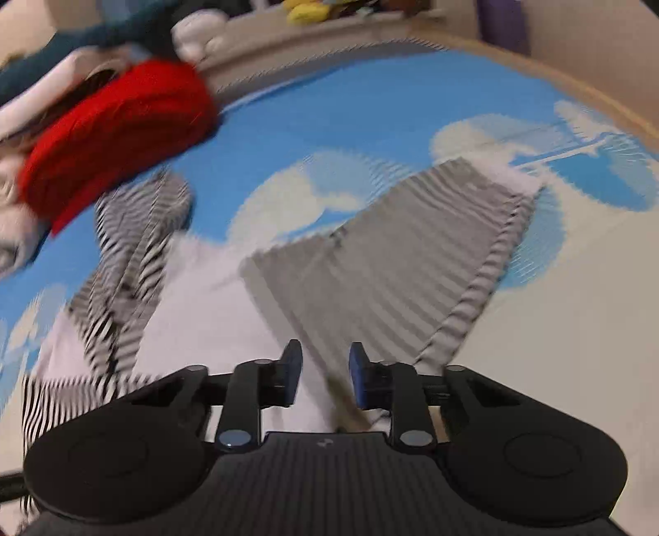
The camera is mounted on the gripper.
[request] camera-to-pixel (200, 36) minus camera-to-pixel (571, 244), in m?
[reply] about 0.579 m
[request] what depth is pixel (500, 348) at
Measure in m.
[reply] about 0.209 m
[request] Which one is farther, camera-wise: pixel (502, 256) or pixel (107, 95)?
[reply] pixel (107, 95)
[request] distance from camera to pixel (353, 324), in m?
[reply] about 0.242 m
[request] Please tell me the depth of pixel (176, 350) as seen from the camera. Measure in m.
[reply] about 0.277 m
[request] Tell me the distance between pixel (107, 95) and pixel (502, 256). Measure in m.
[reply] about 0.819 m
